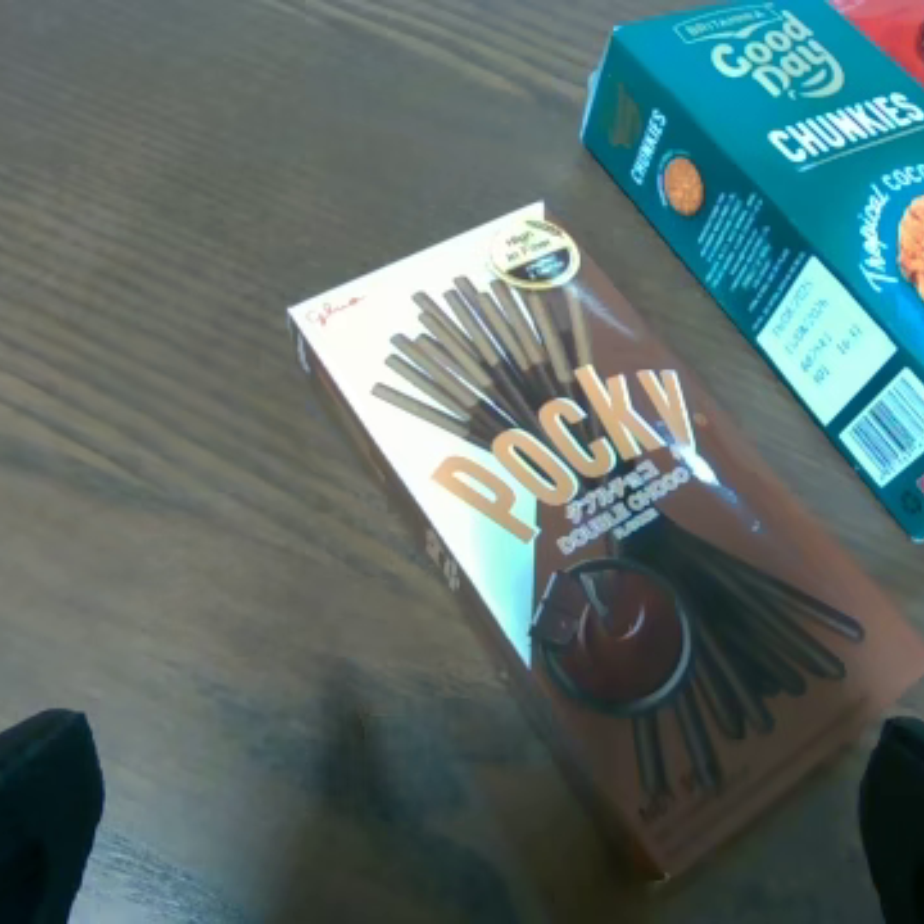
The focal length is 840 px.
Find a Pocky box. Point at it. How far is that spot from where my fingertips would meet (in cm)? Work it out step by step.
Where the fingertips would meet: at (468, 759), depth: about 9.5 cm
Pocky box: at (612, 555), depth: about 17.5 cm
Ahead = object depth - fingertip depth = 17.5 - 9.5 = 8.0 cm
Right of the fingertips: about 2.9 cm
Down from the fingertips: about -1.5 cm
Distance = sqrt(ahead^2 + right^2 + down^2) = sqrt(8.0^2 + 2.9^2 + (-1.5)^2) = 8.6 cm
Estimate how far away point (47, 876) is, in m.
0.086
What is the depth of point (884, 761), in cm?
9.2
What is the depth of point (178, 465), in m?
0.202
